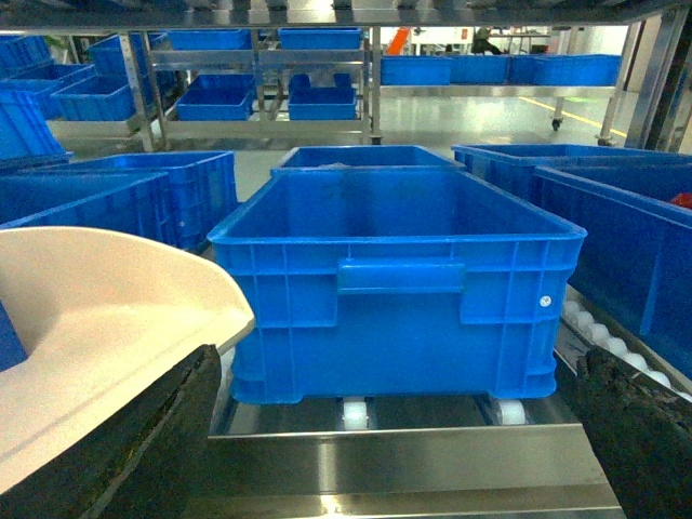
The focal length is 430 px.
Prompt: How far ahead of the fingertips is the crate, measured along the gripper's pointing direction?
Response: 8.6 inches

